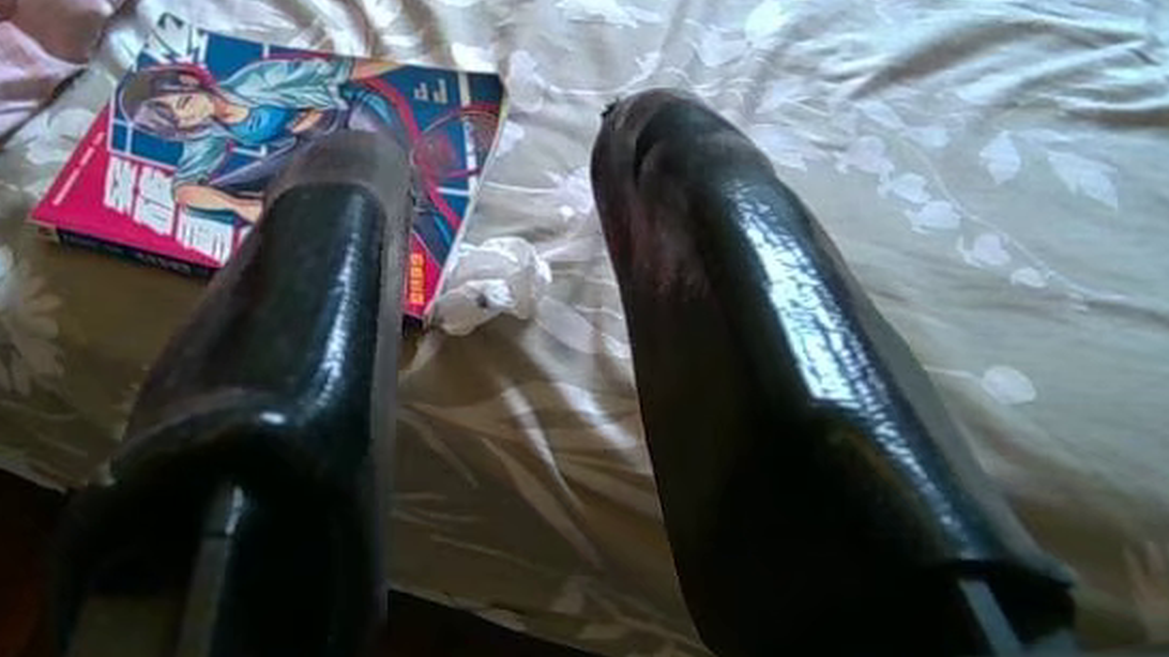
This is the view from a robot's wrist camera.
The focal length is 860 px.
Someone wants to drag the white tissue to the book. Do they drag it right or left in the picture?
left
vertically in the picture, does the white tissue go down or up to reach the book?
up
